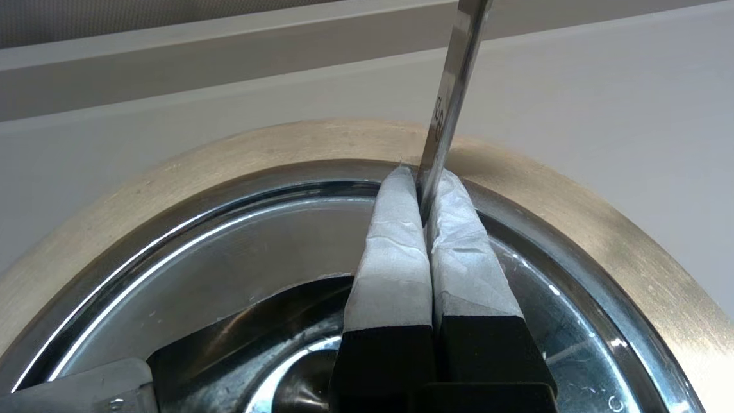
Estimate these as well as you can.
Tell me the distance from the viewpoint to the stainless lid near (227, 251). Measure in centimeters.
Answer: 16.6 cm
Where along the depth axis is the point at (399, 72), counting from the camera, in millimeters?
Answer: 234 mm
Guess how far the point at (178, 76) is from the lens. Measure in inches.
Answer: 9.0 in
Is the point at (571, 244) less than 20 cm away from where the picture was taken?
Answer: Yes
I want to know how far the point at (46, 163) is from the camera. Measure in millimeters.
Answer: 200 mm
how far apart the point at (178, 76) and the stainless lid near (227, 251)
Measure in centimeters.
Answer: 11.7 cm
